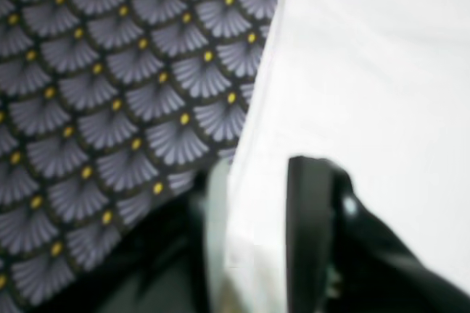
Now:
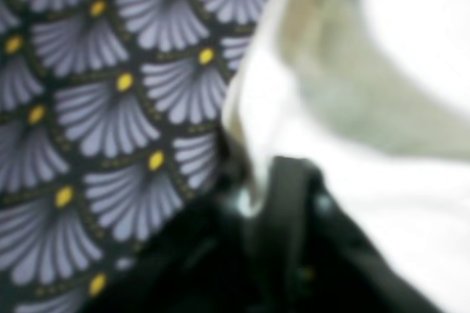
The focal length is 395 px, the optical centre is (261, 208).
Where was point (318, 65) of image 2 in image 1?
out of view
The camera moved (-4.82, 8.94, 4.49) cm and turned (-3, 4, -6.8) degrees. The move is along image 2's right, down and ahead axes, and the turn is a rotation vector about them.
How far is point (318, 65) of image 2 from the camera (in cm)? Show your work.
Same point in image 1: out of view, so can't triangulate
Estimated depth ≈ 12.8 cm
